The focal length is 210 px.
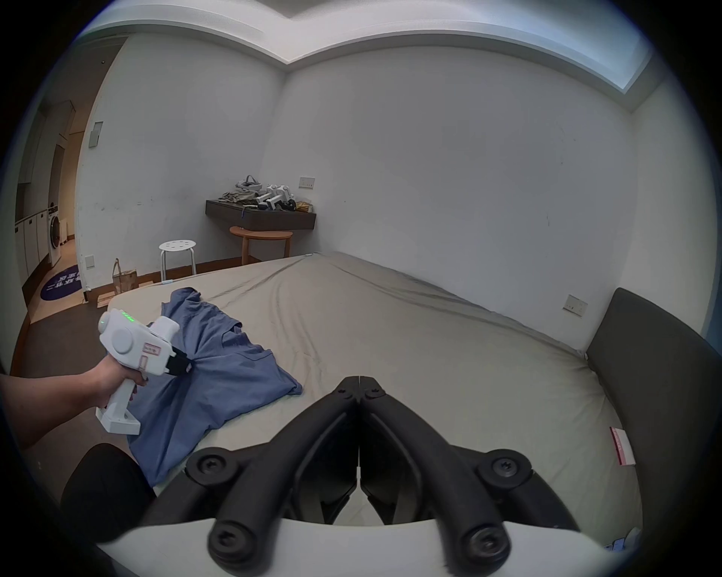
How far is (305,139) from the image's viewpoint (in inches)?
61.77

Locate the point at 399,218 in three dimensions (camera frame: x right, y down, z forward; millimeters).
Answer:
(255, -466, 1354)

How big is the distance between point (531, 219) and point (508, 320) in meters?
0.620

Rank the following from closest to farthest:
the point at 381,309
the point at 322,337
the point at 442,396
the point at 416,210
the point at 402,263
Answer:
1. the point at 442,396
2. the point at 322,337
3. the point at 381,309
4. the point at 416,210
5. the point at 402,263

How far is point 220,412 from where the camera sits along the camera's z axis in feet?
1.004

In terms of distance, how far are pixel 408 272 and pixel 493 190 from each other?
771 millimetres

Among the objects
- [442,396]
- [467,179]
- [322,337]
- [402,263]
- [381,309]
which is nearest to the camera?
[442,396]

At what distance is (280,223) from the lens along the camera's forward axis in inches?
55.65

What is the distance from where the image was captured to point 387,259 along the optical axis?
146.4 centimetres

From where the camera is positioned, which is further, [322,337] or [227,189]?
[227,189]

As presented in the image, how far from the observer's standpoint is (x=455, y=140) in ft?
3.396

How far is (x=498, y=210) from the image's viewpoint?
3.382ft

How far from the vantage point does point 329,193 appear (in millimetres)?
1579

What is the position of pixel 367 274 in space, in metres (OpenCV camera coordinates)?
(0.039, -0.089, 1.272)

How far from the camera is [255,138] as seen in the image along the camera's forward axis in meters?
1.674

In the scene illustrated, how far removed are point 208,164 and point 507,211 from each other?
2.393 m

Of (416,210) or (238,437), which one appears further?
(416,210)

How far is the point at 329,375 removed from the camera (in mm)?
490

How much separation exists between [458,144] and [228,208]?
5.504 ft

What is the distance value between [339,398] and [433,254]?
52.14 inches

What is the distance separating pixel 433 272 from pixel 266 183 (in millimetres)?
1881

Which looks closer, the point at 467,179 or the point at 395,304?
the point at 395,304
